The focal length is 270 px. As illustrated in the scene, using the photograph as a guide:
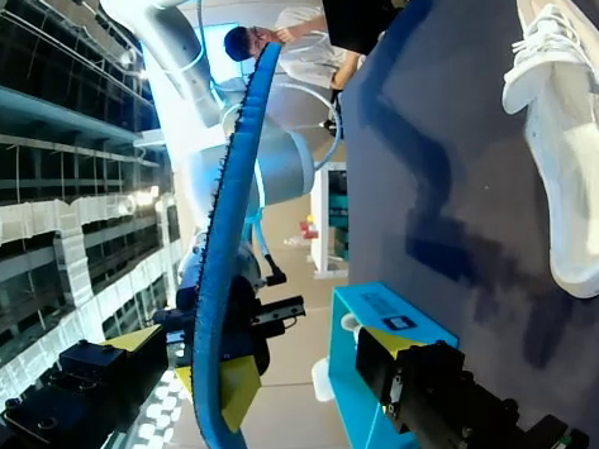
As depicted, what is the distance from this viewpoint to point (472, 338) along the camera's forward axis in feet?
1.07

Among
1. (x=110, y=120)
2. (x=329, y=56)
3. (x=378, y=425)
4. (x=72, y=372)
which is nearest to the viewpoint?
(x=72, y=372)

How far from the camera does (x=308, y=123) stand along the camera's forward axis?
2142 millimetres

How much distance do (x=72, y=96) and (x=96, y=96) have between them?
768 mm

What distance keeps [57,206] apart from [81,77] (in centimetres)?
282.9

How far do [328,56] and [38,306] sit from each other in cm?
548.2

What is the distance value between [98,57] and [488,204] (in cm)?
693.5

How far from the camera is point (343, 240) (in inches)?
77.31

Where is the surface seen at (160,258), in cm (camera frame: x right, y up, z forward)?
(-375.1, -93.1, 652.2)

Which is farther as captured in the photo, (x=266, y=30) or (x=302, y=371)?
(x=302, y=371)

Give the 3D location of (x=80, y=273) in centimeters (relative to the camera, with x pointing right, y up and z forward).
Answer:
(-399.8, -91.5, 366.2)

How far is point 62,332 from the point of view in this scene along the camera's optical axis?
2939 mm

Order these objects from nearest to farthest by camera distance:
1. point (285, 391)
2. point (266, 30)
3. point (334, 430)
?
point (266, 30) → point (334, 430) → point (285, 391)

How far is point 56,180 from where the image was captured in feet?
11.32

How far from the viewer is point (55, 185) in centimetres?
343.0

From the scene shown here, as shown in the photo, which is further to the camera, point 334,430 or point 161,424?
point 161,424

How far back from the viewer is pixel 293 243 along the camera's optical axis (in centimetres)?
229.0

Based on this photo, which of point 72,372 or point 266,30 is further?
point 266,30

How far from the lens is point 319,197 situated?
1832mm

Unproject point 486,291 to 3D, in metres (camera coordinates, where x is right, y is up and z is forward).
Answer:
(0.278, -0.093, 0.312)

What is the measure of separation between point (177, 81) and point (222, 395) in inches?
20.46

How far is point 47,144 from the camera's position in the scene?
310.1 centimetres

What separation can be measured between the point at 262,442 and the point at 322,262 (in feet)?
4.68
